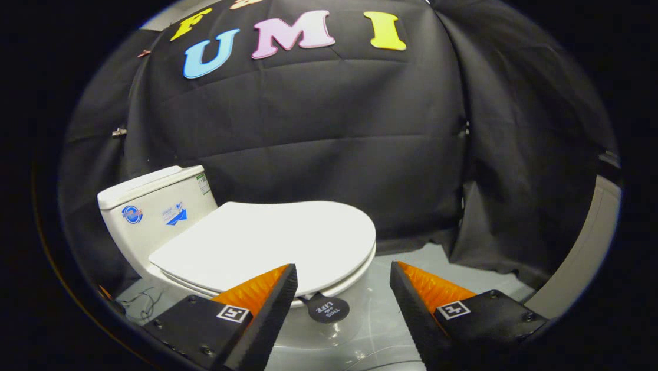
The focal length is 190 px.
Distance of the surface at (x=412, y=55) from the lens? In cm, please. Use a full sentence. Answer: The estimated depth of the surface at (x=412, y=55) from the camera is 60.3 cm.
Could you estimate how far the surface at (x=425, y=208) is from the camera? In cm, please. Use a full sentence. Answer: The distance between the lens and the surface at (x=425, y=208) is 81.0 cm.
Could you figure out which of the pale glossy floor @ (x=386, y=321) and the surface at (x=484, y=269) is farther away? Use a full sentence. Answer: Ranking the pale glossy floor @ (x=386, y=321) and the surface at (x=484, y=269) by depth, the farther comes out as the surface at (x=484, y=269).
